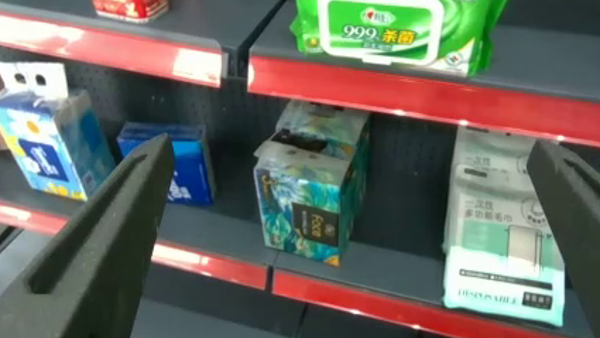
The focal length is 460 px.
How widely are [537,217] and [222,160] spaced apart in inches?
23.20

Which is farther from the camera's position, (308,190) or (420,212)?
(420,212)

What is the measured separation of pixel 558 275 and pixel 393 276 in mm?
246

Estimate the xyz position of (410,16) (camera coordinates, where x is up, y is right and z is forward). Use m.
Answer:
(0.137, 0.100, 0.416)

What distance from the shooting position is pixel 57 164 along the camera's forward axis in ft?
2.641

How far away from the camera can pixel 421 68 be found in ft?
1.506

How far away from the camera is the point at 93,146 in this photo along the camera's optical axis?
0.840 metres

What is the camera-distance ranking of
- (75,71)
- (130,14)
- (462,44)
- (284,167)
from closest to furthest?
1. (462,44)
2. (130,14)
3. (284,167)
4. (75,71)

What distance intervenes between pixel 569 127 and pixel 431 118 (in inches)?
5.11

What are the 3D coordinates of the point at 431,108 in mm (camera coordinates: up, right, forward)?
(61, 133, 463)

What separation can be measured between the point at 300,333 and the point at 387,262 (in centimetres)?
37.5

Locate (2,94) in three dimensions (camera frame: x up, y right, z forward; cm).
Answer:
(12.3, -48.7, 78.7)

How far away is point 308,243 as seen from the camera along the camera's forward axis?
29.17 inches

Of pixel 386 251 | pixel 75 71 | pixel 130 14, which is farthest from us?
pixel 75 71

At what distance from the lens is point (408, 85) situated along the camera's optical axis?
0.461 meters

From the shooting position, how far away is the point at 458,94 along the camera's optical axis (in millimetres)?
451

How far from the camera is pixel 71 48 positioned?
55.2 centimetres

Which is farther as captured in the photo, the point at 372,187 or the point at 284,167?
the point at 372,187

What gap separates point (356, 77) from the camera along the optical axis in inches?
18.60

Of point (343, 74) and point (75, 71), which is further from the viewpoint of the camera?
point (75, 71)

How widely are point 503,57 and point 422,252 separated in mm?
395

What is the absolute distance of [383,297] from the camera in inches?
28.06

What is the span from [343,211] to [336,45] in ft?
0.983
